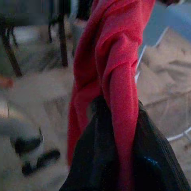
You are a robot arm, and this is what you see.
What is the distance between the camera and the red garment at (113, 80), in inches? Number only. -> 2.5
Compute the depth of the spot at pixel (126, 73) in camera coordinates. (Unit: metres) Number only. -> 0.064
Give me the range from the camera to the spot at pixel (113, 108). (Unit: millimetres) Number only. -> 62
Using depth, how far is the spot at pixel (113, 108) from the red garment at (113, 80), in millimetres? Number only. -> 11
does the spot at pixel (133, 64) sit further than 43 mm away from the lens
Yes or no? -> yes
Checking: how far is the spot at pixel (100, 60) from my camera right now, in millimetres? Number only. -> 77
